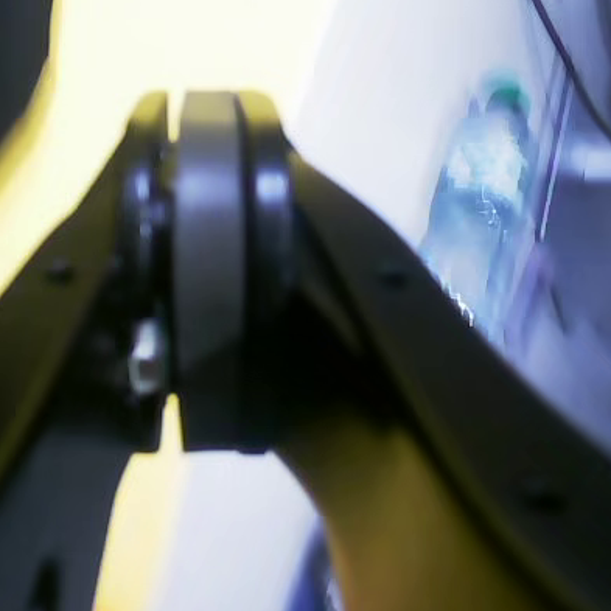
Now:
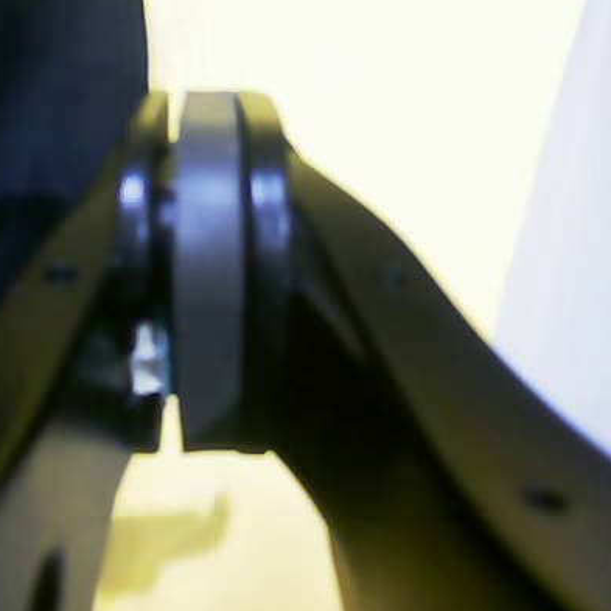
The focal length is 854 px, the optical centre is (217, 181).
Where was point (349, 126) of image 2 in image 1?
out of view
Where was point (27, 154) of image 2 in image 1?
out of view
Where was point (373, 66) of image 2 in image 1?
out of view
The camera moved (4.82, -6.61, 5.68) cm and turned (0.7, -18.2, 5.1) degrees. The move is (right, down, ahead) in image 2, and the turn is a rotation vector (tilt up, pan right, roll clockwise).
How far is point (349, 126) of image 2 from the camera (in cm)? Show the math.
Same point in image 1: out of view, so can't triangulate
Depth by eye ≈ 28.5 cm
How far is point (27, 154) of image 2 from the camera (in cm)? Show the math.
Same point in image 1: out of view, so can't triangulate
Depth by eye ≈ 21.2 cm
